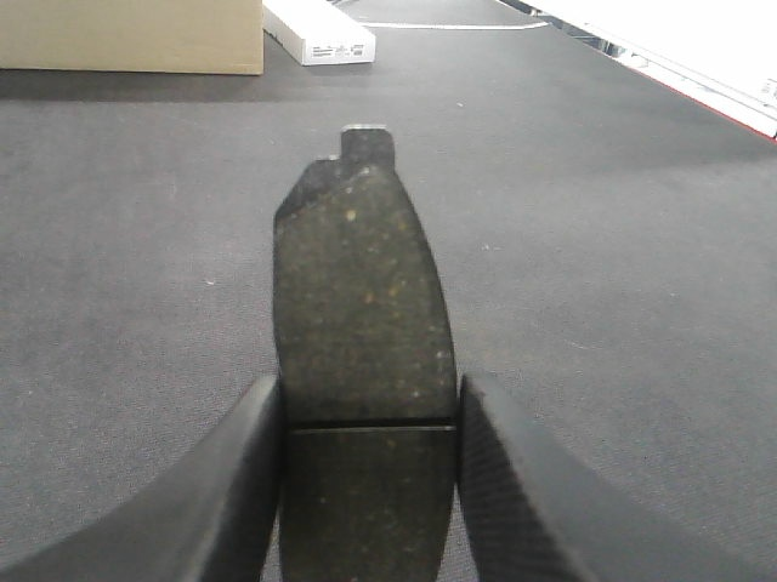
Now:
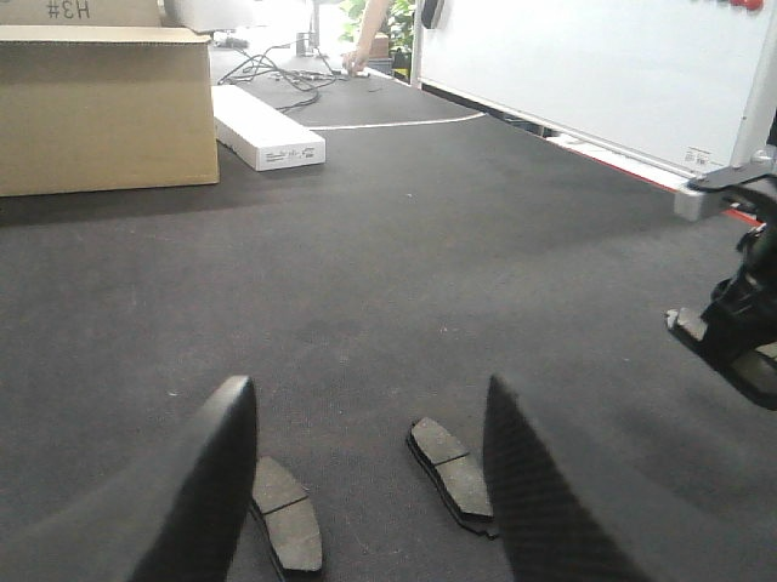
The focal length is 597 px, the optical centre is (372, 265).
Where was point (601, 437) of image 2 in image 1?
[637, 368]
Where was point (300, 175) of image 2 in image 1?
[347, 73]
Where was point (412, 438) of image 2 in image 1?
hidden
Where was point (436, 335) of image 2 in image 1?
[477, 251]
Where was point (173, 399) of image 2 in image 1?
[210, 287]
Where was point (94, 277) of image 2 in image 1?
[135, 159]
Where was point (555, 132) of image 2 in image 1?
[620, 49]
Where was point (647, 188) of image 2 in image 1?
[714, 119]
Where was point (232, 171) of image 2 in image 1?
[277, 63]
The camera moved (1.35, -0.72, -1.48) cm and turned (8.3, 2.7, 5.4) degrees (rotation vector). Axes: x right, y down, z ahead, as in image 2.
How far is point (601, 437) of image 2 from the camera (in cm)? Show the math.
Match in image 1: (637, 368)
Lens distortion: small
With the camera's turn undone = (637, 368) rotated by (-8.3, -2.7, -5.4) degrees = (625, 432)
Parallax in x = 625 - 601 = 24 px
Pixels from centre = 625 - 372 = 253 px
Depth = (focal length * move right - pixels from centre * move ahead) / parallax = (597 * 1.35 - 253 * (-1.48)) / 24 = (805.95 - (-374.44)) / 24 = 1180.39 / 24 = 49.2 cm
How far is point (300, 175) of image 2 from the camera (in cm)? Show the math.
Match in image 1: (347, 73)
Lens distortion: small
With the camera's turn undone = (347, 73) rotated by (-8.3, -2.7, -5.4) degrees = (307, 169)
Parallax in x = 307 - 300 = 7 px, too small to triangulate
Depth ~ 109.1 cm
